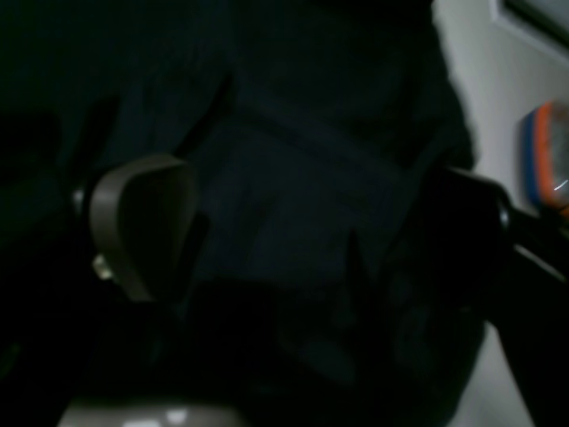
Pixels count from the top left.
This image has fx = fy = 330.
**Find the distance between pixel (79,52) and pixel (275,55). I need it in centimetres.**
10.4

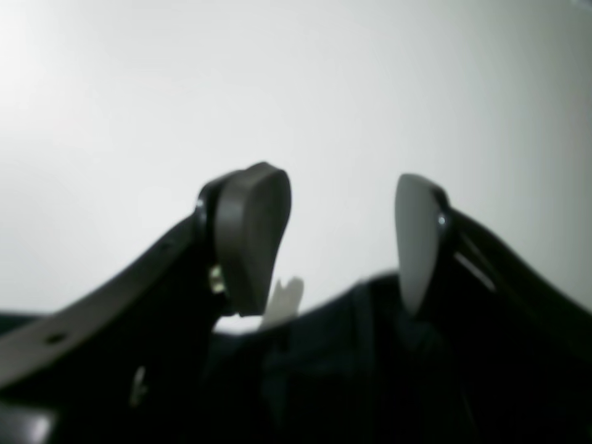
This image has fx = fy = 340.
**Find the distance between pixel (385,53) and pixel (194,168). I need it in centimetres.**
19.7

